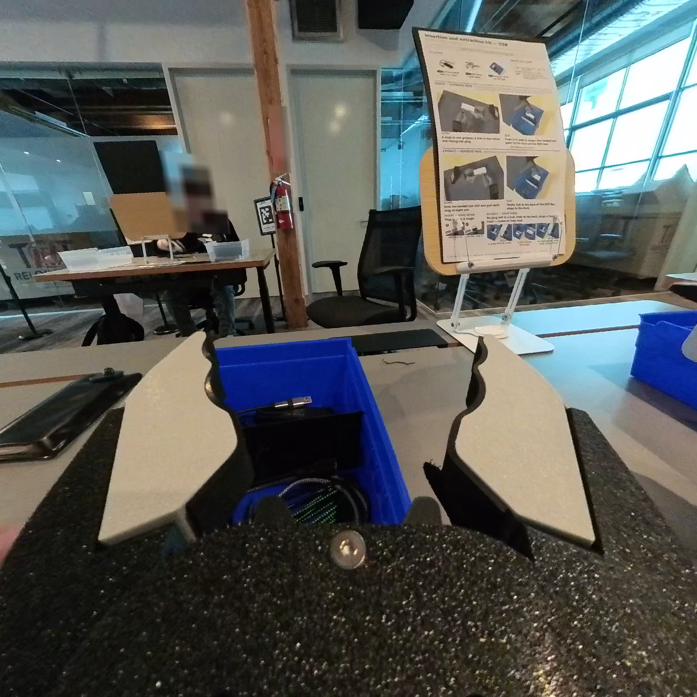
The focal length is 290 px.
Going by depth from the camera, is pixel column 65, row 587 the nearer one relative to pixel column 622, row 75?
Answer: Yes.
Going by depth from the camera, is pixel column 494, row 288 the nearer one relative to pixel column 111, row 391?
Answer: No.
Going by depth from the camera, is pixel column 102, row 236 the nearer one relative to pixel column 31, row 596?
Answer: No.
From the camera, how far is pixel column 451, row 203? Use metres. A rough figure will do. Just the number.
Answer: 0.55
How far do you reckon pixel column 102, row 236 is from pixel column 622, row 75? Use metres. A rough figure will do. Just the number.
Answer: 6.99
